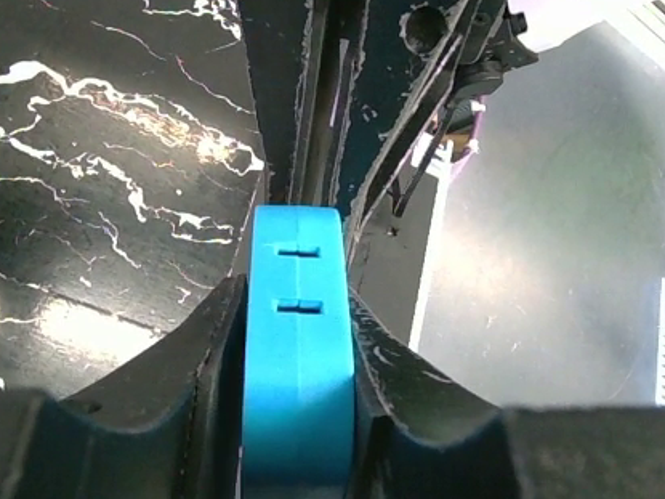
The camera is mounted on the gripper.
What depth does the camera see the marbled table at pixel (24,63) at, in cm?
37.3

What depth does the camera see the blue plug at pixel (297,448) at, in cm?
9.1

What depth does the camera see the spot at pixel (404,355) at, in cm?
9.9

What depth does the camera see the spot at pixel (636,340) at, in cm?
68.9

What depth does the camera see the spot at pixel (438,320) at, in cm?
53.2

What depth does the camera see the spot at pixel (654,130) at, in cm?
77.8

